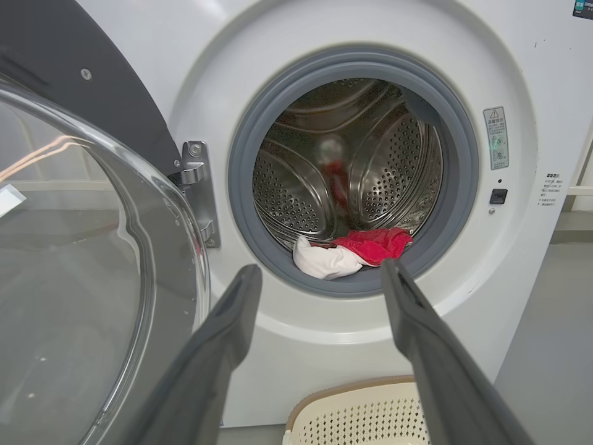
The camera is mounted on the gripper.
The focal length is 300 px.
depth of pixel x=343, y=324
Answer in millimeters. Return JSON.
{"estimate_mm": 466}
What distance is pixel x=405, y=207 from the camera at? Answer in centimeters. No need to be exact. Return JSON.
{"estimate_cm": 70}
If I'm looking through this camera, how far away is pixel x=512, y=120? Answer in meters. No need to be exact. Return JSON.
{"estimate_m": 0.34}
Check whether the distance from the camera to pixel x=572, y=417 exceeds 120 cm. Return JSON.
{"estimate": false}
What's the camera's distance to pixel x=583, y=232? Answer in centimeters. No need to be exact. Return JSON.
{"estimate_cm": 117}
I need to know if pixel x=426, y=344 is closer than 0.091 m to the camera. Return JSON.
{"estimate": true}
